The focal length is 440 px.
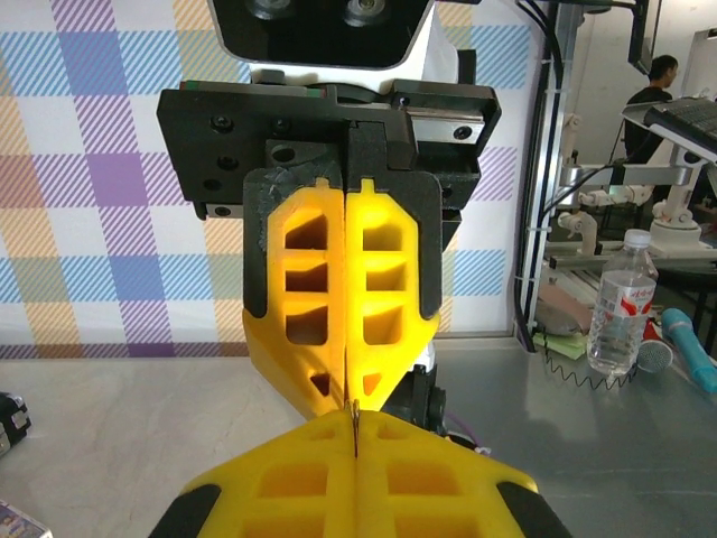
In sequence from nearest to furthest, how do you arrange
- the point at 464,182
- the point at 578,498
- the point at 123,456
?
1. the point at 464,182
2. the point at 578,498
3. the point at 123,456

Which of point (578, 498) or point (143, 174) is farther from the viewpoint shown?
point (143, 174)

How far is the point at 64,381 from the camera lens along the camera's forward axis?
69.6cm

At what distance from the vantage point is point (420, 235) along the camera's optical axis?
12.2 cm

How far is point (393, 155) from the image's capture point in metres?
0.126

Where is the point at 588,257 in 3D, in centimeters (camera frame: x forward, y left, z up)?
(116.5, -63.0, 3.5)

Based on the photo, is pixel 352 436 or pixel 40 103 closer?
pixel 352 436

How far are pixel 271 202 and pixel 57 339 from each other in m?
0.909

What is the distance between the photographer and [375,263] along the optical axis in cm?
11.8

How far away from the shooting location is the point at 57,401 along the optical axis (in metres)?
0.650

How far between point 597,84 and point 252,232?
419.4 cm

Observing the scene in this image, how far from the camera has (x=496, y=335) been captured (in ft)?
2.671

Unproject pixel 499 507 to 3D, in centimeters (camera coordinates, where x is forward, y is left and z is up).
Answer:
(5.8, -2.0, -3.2)

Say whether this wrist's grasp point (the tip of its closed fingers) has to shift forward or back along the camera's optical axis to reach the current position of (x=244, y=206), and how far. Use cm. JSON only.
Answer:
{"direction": "forward", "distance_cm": 2.5}

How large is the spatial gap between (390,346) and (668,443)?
2.030ft

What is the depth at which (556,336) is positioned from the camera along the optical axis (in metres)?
0.762

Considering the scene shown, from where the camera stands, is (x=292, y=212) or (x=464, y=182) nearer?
(x=292, y=212)

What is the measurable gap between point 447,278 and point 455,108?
0.662 meters

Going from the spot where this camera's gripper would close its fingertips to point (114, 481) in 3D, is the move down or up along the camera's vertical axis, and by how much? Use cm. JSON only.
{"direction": "down", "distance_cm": 21.2}

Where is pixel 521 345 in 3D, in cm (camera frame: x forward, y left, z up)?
(77.6, -29.9, -13.3)

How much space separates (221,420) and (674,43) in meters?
5.069

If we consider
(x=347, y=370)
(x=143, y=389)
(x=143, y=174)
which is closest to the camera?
(x=347, y=370)

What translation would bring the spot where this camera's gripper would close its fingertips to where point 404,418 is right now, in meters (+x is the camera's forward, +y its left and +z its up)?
(0.352, -0.053, -0.115)

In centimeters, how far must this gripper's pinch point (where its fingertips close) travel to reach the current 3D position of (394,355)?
2.8

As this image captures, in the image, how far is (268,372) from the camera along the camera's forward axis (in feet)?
0.375

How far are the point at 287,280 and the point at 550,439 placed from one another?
0.565 m

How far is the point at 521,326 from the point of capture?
0.776 metres
